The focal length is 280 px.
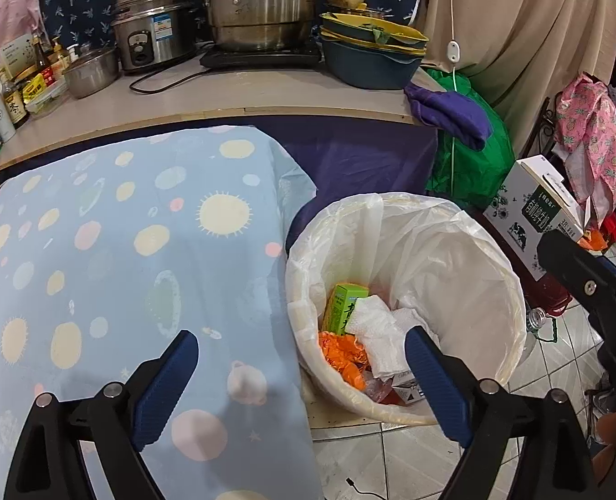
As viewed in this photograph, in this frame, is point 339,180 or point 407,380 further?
point 339,180

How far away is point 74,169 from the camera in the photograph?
1.176 feet

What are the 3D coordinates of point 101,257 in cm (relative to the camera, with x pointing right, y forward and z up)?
(-24.3, 26.6, -0.8)

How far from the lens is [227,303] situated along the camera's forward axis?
0.836ft

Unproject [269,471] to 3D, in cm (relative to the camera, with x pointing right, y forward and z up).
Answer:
(-3.0, 17.2, -17.8)

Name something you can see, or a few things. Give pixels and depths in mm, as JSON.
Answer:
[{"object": "green drink carton", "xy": [342, 304], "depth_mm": 374}, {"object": "translucent white plastic bag", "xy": [458, 247], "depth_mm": 312}, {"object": "crumpled white paper towel", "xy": [378, 329], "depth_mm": 346}]

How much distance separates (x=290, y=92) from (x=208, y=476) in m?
0.568

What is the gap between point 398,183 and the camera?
27.58 inches

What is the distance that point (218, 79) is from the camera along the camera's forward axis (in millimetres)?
501

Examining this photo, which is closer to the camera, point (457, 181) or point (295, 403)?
point (295, 403)

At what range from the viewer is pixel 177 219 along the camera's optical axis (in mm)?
305

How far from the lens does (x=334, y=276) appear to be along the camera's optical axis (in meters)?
0.377

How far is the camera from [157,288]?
253 millimetres

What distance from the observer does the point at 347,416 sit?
39.2cm

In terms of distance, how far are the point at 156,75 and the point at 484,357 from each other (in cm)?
88.2

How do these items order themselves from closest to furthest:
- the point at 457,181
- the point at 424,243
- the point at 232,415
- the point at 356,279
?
the point at 232,415, the point at 424,243, the point at 356,279, the point at 457,181

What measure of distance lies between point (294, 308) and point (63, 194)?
1.395 ft

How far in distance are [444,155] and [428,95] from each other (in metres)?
0.242
